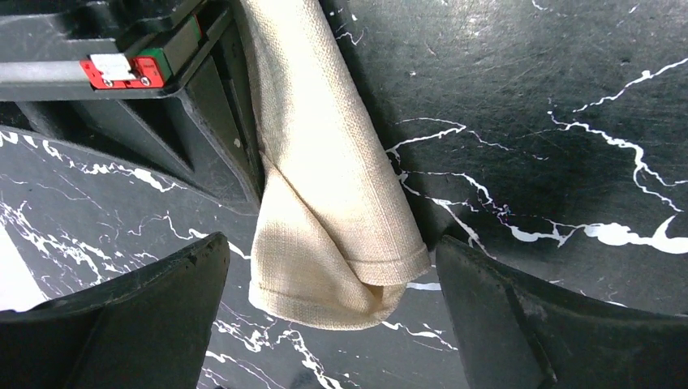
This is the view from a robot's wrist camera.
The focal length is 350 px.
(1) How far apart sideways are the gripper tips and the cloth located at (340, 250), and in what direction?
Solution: 4 mm to the right
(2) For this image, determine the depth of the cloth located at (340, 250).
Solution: about 152 mm
